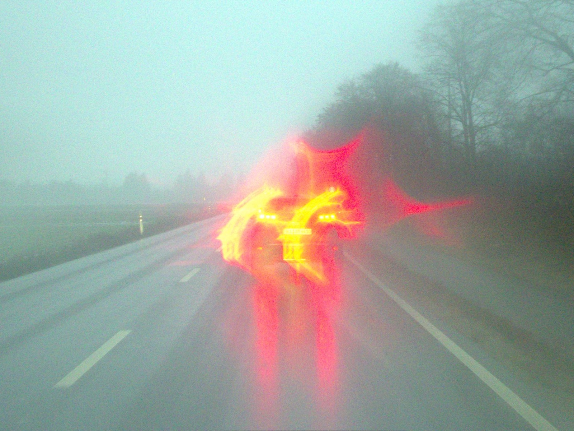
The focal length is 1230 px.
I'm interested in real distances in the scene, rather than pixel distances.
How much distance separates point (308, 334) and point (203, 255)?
7.76 feet

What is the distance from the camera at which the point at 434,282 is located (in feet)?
74.3

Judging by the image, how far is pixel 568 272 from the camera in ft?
85.8

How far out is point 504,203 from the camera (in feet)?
120

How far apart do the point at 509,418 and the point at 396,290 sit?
11416mm

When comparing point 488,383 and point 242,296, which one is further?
point 242,296

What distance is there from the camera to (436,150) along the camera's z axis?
57.0 meters

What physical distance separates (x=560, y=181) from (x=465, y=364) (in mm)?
18193

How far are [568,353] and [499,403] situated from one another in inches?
111

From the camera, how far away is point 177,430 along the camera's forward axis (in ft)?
26.4

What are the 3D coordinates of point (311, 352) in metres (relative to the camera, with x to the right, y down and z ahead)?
(0.45, 2.43, 22.01)

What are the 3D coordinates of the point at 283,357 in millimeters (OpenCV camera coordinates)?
(-65, 2550, 22178)

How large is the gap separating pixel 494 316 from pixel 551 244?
13.2 meters

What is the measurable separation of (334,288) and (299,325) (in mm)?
906

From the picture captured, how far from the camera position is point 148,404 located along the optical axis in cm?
894

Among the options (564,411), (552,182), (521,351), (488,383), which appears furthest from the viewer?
(552,182)

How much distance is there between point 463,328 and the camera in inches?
585

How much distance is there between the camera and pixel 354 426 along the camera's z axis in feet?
27.0

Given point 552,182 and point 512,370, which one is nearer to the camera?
point 512,370

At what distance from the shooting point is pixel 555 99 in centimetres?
3921

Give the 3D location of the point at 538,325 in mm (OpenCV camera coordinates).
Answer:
(3295, 1435, 16072)

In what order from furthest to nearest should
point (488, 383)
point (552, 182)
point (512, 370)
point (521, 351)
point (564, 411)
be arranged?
1. point (552, 182)
2. point (521, 351)
3. point (512, 370)
4. point (488, 383)
5. point (564, 411)

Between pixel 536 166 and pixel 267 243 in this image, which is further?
pixel 536 166
